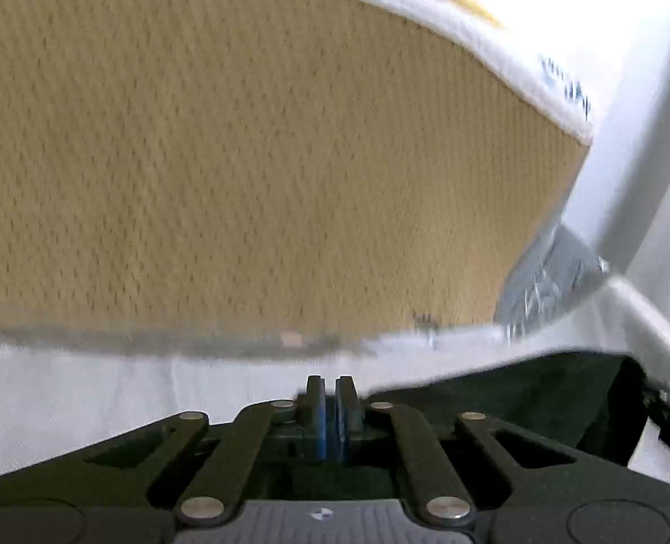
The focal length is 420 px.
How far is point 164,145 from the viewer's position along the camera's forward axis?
375 mm

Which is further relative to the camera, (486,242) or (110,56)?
(486,242)

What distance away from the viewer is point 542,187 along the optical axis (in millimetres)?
587

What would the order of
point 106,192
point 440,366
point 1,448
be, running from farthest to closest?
point 440,366
point 106,192
point 1,448

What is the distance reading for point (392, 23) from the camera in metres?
0.385

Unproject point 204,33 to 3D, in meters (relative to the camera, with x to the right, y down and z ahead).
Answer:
(-0.122, -0.227, 0.336)

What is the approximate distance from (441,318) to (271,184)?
31.0 centimetres

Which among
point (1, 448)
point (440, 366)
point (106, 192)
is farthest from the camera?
point (440, 366)

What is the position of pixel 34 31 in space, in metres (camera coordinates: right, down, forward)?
(-0.281, -0.230, 0.266)

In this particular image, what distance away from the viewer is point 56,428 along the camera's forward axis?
0.978 ft

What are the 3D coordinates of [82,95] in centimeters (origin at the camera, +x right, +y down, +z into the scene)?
(-23.8, -17.0, 31.8)

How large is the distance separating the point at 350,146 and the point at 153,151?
0.691ft

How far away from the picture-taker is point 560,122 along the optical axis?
1.710ft

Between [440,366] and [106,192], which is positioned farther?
[440,366]

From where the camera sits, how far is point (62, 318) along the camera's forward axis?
395mm

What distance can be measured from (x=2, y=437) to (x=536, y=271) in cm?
76.3

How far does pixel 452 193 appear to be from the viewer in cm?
53.1

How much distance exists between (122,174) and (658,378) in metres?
0.746

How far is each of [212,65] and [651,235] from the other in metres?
0.997

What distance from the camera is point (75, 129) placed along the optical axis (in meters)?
0.330

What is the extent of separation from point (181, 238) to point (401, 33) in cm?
32.5

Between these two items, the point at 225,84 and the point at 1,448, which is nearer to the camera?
the point at 1,448

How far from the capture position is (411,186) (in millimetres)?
502
